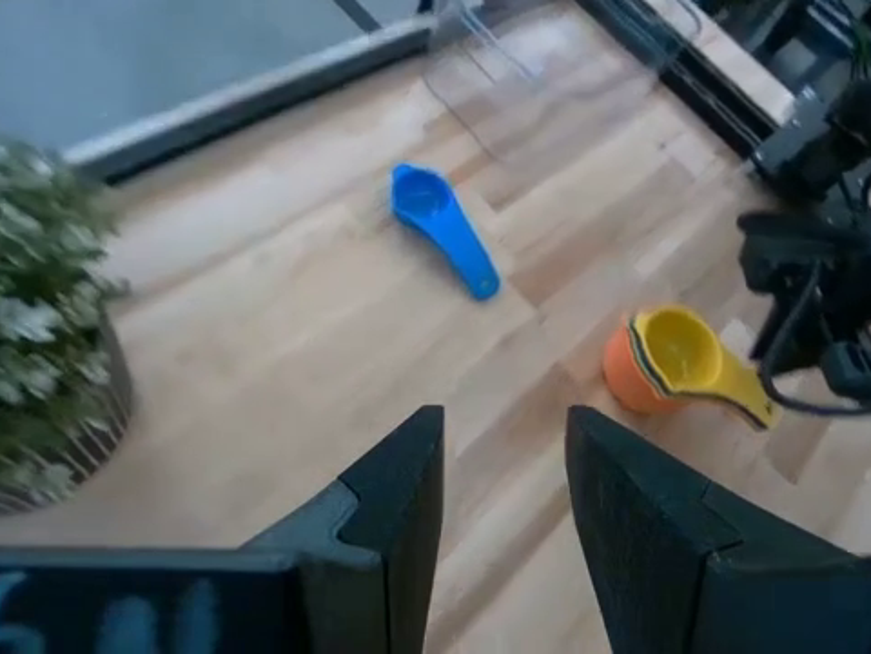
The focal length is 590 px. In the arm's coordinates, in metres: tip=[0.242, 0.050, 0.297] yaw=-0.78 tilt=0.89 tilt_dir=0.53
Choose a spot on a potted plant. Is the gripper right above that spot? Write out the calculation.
Potted plant: pixel (2, 373)
Spot straight below the gripper: (328, 589)
Gap right in the picture: about -0.141 m
Gap up in the picture: about 0.052 m
Picture right, in the arm's axes = (cos(yaw), sin(yaw)) = (cos(-0.78), sin(-0.78)) = (0.711, -0.703)
Picture up, in the arm's axes = (-sin(yaw), cos(yaw)) = (0.703, 0.711)
Move = gap right * picture right + gap up * picture up = -0.141 * (0.711, -0.703) + 0.052 * (0.703, 0.711) = (-0.064, 0.136) m
New position = tip + move = (0.242, 0.050) + (-0.064, 0.136) = (0.178, 0.186) m
Distance to move = sqrt((-0.064)^2 + 0.136^2) = 0.150 m
Lined up (within 0.02 m)? 0.150 >= 0.02, so no
